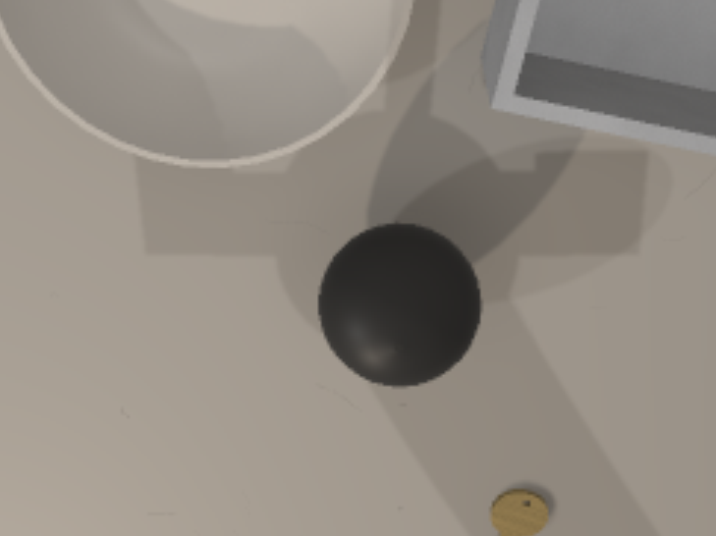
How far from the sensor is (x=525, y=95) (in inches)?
14.40

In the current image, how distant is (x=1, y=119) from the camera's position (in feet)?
1.46

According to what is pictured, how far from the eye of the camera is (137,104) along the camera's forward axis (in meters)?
0.42

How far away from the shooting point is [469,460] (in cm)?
51.5

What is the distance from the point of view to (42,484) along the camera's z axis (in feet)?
1.75

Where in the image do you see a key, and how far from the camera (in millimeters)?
(514,519), 527 millimeters

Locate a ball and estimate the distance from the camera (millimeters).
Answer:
[399, 304], 405 millimeters

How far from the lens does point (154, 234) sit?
1.530 ft

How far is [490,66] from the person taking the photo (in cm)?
38.8
